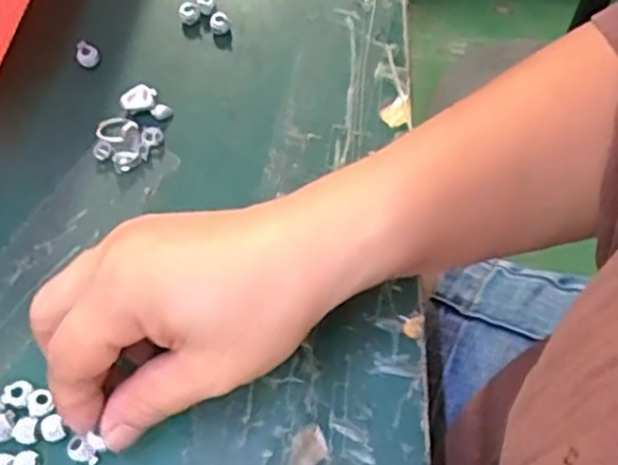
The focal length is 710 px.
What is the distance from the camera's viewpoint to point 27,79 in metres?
0.371

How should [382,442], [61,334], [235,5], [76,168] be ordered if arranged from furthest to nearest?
1. [235,5]
2. [76,168]
3. [382,442]
4. [61,334]

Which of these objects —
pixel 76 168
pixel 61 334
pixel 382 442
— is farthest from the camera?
pixel 76 168

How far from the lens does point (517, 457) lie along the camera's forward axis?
0.781ft

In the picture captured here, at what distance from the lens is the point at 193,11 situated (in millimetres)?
377

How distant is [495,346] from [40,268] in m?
0.256

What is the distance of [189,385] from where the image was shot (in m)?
0.251

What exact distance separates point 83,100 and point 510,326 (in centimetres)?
27.4

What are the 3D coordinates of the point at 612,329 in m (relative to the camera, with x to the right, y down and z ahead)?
(0.088, 0.028, 0.204)

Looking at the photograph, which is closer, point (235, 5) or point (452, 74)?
point (235, 5)

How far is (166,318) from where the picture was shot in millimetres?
238

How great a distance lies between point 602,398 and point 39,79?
30.9 cm

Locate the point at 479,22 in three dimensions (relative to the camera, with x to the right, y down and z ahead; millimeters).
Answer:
(320, -393, 1313)

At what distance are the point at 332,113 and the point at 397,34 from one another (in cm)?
6.1

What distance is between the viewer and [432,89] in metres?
1.299

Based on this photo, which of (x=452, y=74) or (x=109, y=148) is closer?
(x=109, y=148)

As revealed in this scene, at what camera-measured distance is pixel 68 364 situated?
9.69 inches

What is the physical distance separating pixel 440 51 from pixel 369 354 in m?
1.068

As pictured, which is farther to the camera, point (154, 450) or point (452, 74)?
point (452, 74)

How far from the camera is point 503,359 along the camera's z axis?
41.6cm

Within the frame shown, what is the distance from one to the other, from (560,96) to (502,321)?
179 millimetres

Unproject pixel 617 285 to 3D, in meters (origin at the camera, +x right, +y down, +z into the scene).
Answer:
(0.095, 0.016, 0.216)

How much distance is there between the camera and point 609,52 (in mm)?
290
